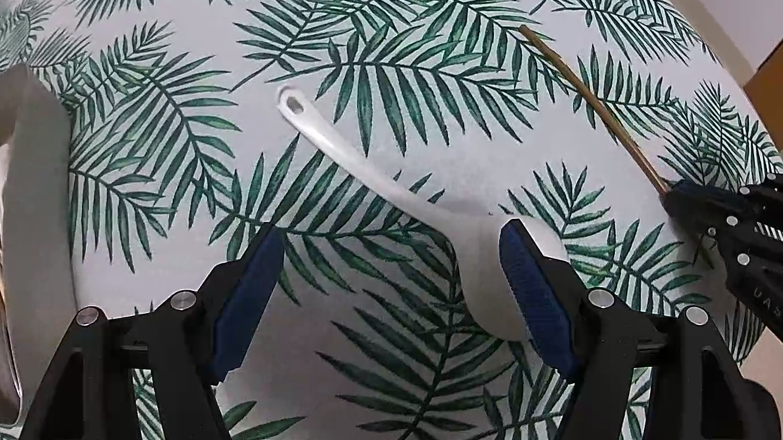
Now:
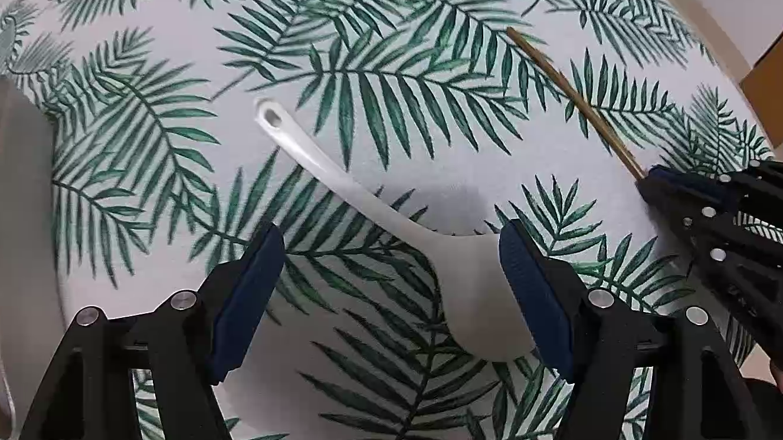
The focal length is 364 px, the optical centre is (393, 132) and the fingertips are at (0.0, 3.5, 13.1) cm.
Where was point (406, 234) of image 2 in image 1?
[425, 216]
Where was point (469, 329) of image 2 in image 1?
[485, 309]
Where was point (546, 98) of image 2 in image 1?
[555, 91]
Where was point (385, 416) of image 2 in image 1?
[403, 396]
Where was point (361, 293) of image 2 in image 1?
[381, 273]
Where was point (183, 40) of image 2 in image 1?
[203, 34]
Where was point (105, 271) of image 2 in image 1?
[122, 255]
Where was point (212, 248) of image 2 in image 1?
[233, 230]
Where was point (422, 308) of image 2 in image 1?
[440, 288]
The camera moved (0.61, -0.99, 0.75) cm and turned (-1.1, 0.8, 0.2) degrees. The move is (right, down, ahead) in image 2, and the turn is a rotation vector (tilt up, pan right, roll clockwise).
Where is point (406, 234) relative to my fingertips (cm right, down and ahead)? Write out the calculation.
Match in image 1: (425, 216)
Lens distortion: small
Corrected for the turn = (425, 216) rotated by (1.1, -0.8, -0.2) degrees = (420, 208)
Shift in y = 208 − 234 = -26 px
Pixels from centre = 208 − 132 = 76 px
Depth = (focal length × move down − pixels from centre × move ahead) ÷ shift = (364 × (-0.99) − 76 × 0.75) ÷ (-26) = (-360.36 − 57) ÷ (-26) = -417.36 ÷ (-26) = 16.1 cm
Right of the camera = (x − centre x) × depth ÷ focal length = (406 − 393) × 16.1 ÷ 364 = 0.6 cm
Down from the camera = (y − centre y) × depth ÷ focal length = (234 − 132) × 16.1 ÷ 364 = 4.5 cm
Offset = (right, down, depth) − fingertips = (0.6, 4.5, 16.1) − (0.0, 3.5, 13.1) = (0.6, 1.0, 3.0) cm
Between the fingers? no
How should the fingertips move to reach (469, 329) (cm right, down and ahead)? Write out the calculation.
Match in image 1: (485, 309)
Lens distortion: too large to triangulate
Estimated depth ≈ 13.6 cm
Right of the camera ≈ 3.2 cm
Down from the camera ≈ 8.4 cm
Offset = (right, down, depth) − fingertips = (3.2, 8.4, 13.6) − (0.0, 3.5, 13.1) = (3.2, 4.9, 0.5) cm
Between the fingers? no
